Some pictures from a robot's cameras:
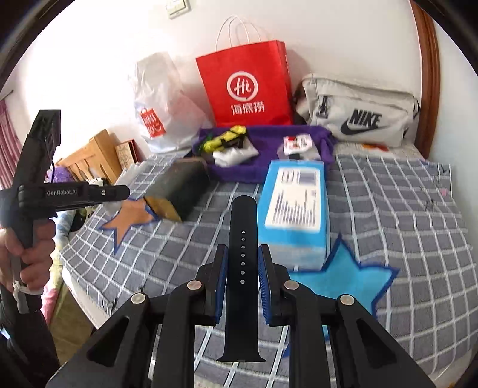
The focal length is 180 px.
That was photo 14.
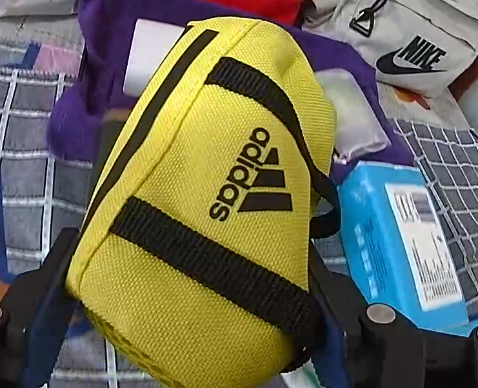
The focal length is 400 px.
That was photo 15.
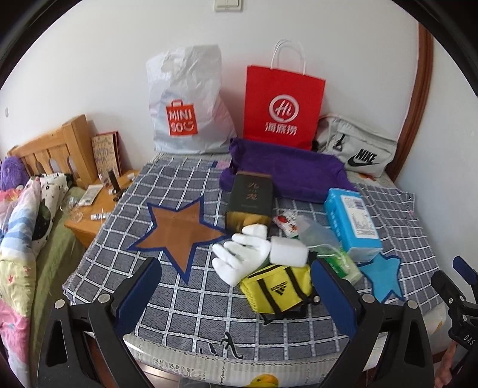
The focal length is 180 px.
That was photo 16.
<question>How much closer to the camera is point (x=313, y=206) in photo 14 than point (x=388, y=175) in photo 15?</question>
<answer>12.2 centimeters</answer>
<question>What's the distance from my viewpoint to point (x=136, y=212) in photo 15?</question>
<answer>8.5 centimeters</answer>
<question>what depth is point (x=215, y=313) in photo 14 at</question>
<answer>6.6 centimeters</answer>
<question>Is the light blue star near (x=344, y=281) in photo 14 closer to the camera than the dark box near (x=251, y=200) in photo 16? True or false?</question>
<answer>True</answer>
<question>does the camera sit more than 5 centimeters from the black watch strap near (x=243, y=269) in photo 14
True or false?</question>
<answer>True</answer>
